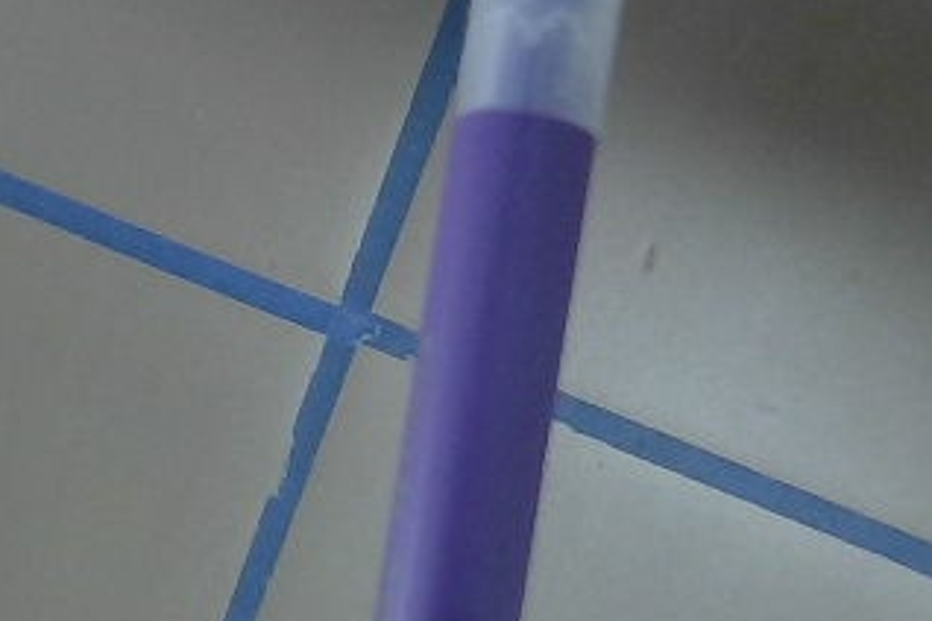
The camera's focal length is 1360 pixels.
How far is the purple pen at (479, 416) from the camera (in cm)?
14.8
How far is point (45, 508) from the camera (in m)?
0.459
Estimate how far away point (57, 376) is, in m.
0.438
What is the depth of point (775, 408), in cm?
39.3
